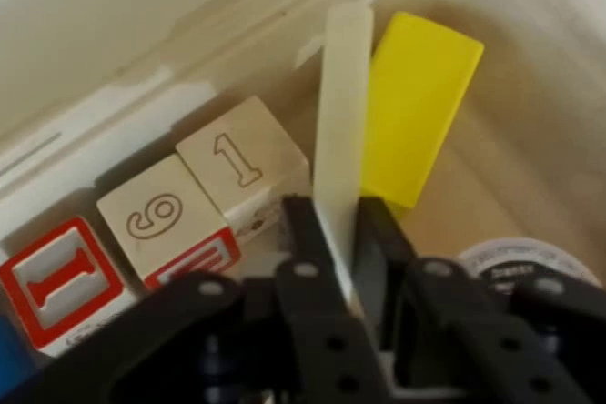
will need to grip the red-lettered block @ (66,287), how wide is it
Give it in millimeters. roughly 30 mm
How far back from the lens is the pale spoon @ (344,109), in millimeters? Around 161 mm.
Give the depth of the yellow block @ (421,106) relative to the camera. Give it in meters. I'd estimate 0.191 m.
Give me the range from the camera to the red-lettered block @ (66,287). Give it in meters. Close to 0.188 m.
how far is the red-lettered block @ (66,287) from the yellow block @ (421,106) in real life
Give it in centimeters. Close to 11.3 cm.
